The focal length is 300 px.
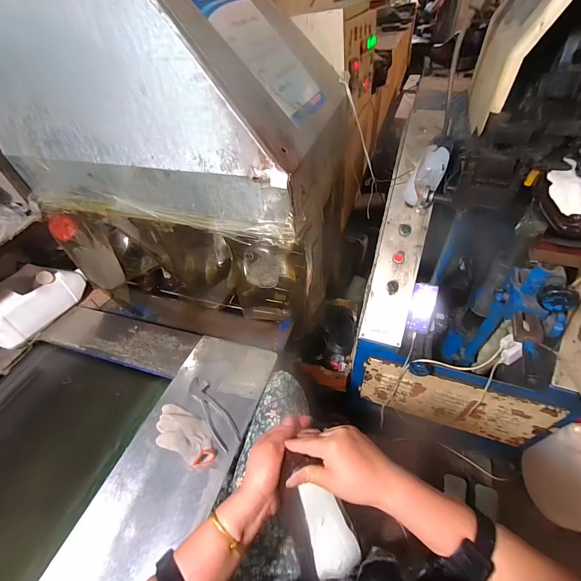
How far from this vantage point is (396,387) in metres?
1.03

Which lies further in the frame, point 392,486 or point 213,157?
point 213,157

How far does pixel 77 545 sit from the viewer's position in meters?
0.52

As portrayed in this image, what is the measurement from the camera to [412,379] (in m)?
0.98

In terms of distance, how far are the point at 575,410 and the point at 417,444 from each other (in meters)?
0.54

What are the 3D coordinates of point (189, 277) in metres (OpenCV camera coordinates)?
(-0.367, -0.048, 1.113)

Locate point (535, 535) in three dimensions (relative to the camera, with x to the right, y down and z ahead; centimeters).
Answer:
(89.1, 89.1, 106.4)

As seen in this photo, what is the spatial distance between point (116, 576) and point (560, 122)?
3.855ft

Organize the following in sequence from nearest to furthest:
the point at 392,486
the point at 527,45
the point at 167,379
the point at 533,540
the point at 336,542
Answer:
the point at 392,486
the point at 336,542
the point at 527,45
the point at 167,379
the point at 533,540

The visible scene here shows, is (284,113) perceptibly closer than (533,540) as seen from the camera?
Yes

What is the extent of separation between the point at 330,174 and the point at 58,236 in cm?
77.7

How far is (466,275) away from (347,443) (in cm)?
100.9

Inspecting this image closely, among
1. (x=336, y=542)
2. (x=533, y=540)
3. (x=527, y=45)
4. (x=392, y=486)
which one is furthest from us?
(x=533, y=540)

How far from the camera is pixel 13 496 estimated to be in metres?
0.64

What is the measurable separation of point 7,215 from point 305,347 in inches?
39.24

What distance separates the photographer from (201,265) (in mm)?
1110

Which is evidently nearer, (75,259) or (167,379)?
(167,379)

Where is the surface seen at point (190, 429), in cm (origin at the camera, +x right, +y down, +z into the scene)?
(-21.2, 29.6, 64.6)

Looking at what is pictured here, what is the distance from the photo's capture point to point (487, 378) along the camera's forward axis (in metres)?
0.87

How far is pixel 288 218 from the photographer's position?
1.988ft

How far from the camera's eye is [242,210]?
630 millimetres

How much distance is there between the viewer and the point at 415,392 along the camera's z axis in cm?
102.6

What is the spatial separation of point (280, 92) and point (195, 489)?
793 mm
